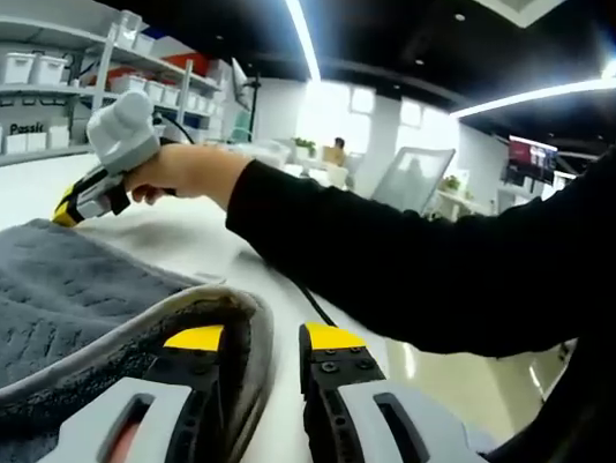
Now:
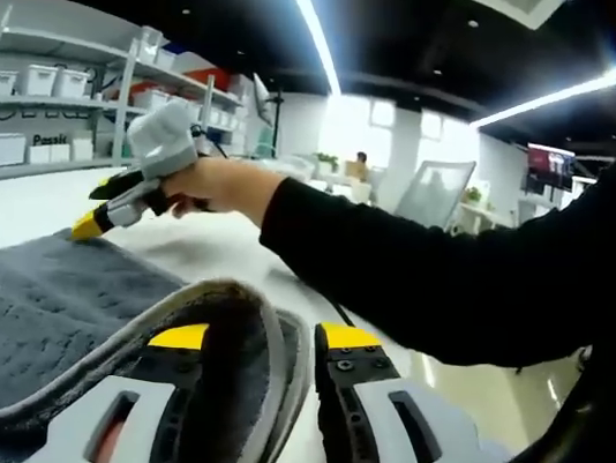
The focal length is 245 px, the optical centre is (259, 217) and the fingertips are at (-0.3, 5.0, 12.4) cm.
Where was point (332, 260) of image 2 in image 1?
[310, 248]
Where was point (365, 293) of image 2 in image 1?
[341, 282]
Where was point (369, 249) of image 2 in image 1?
[343, 240]
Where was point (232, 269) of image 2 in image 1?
[202, 253]
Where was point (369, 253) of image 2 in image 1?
[343, 242]
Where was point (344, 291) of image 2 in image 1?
[318, 279]
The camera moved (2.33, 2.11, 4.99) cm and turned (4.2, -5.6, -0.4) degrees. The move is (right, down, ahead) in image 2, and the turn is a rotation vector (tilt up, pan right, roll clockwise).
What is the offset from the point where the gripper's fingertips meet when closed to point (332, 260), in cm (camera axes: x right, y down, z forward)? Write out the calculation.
Match in image 1: (310, 248)
Lens distortion: small
With the camera's turn undone = (310, 248) rotated by (-4.2, 5.6, 0.4) degrees = (336, 268)
Parallax in y = 268 - 260 = 8 px, too small to triangulate
Depth ~ 21.5 cm
Right of the camera ~ 6.7 cm
Down from the camera ~ 3.9 cm
Offset = (right, down, depth) - fingertips = (6.7, 3.9, 21.5) - (-0.3, 5.0, 12.4) = (7.0, -1.1, 9.1) cm
Between the fingers? no
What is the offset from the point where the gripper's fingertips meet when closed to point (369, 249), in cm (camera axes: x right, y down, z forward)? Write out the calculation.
Match in image 1: (343, 240)
Lens distortion: too large to triangulate
Depth ~ 19.8 cm
Right of the camera ~ 9.7 cm
Down from the camera ~ 2.8 cm
Offset = (right, down, depth) - fingertips = (9.7, 2.8, 19.8) - (-0.3, 5.0, 12.4) = (10.0, -2.2, 7.4) cm
Between the fingers? no
